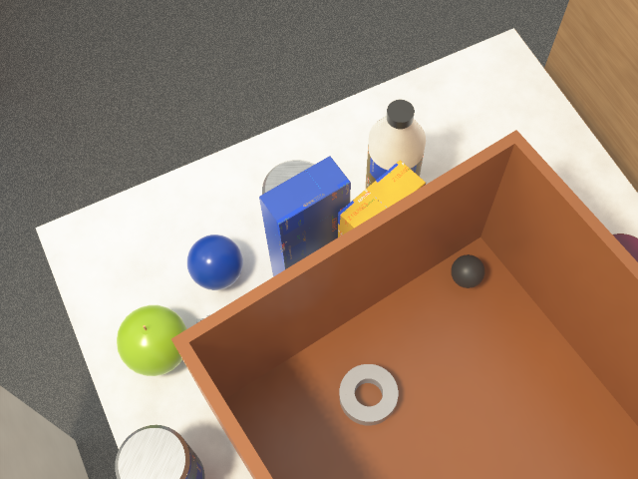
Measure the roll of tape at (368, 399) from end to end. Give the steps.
True size ≈ 6.8 cm
Edges: (368, 364), (368, 425)
Size in the image = 425 − 364 = 61 px
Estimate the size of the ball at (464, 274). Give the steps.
True size ≈ 3.9 cm
Edges: (456, 283), (479, 259)
Size in the image = √((479 − 456)² + (283 − 259)²) = 33 px
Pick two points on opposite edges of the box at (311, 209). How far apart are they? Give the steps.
True size ≈ 10.7 cm
Edges: (266, 236), (350, 187)
Size in the image = √((350 − 266)² + (236 − 187)²) = 97 px
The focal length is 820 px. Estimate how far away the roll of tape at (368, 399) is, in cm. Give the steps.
Depth = focal length × true size / size in the image = 820 × 6.8 / 61 = 91.4 cm
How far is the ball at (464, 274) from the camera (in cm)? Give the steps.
Depth = focal length × true size / size in the image = 820 × 3.9 / 33 = 96.9 cm
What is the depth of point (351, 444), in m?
0.913
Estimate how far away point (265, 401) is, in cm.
93.6
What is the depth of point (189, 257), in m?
0.960
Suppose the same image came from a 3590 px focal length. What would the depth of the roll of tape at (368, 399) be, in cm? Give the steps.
Depth = focal length × true size / size in the image = 3590 × 6.8 / 61 = 400.2 cm
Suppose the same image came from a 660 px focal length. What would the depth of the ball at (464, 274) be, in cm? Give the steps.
Depth = focal length × true size / size in the image = 660 × 3.9 / 33 = 78.0 cm
